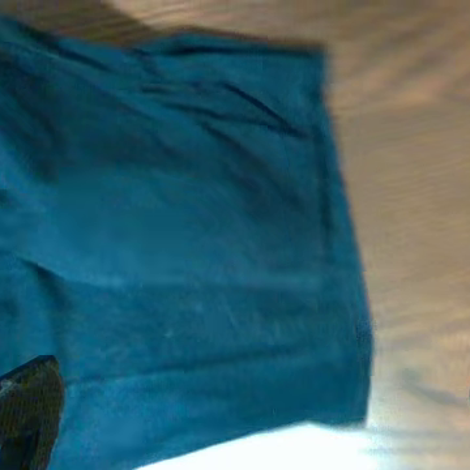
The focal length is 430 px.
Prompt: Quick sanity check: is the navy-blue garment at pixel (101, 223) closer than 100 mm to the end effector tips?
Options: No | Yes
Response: No

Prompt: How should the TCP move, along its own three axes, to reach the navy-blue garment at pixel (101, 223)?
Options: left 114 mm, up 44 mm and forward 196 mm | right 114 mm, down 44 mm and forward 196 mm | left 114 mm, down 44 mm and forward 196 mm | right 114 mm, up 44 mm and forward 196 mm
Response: left 114 mm, down 44 mm and forward 196 mm

